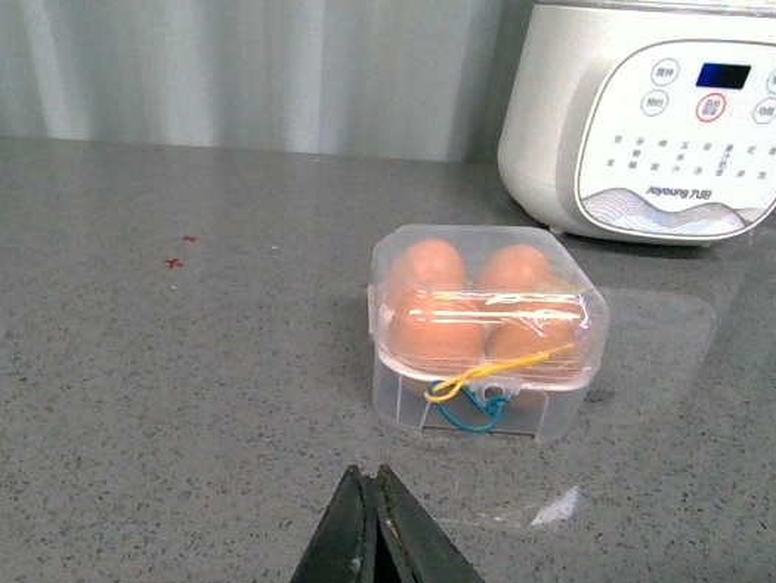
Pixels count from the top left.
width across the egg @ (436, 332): 4.1 centimetres
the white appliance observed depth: 41.5 centimetres
